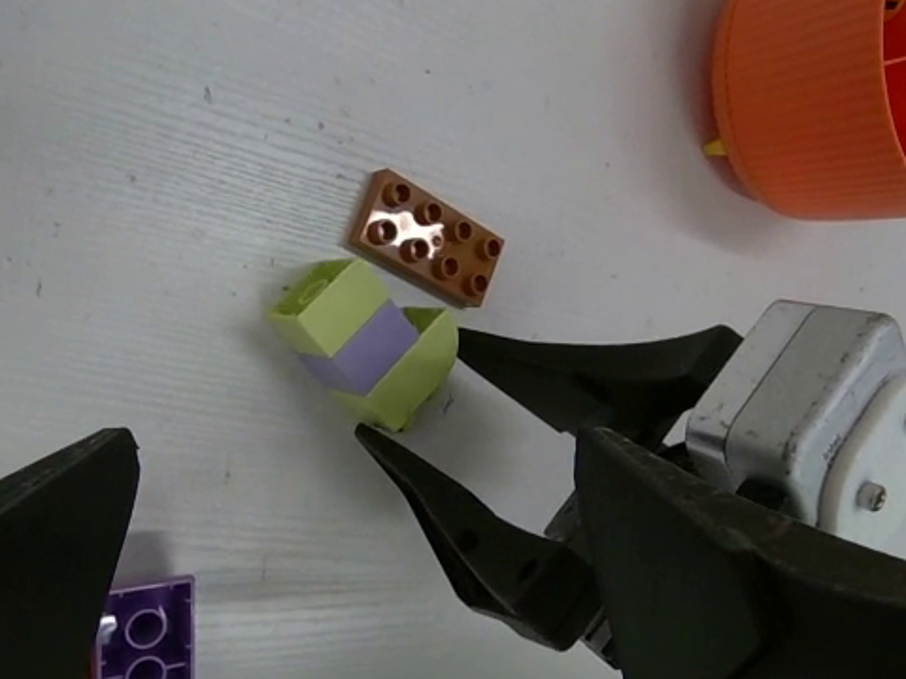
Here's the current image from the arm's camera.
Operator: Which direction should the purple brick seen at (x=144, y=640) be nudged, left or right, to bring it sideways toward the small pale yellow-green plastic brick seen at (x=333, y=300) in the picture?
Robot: right
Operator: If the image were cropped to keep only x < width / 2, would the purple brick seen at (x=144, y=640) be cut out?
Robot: no
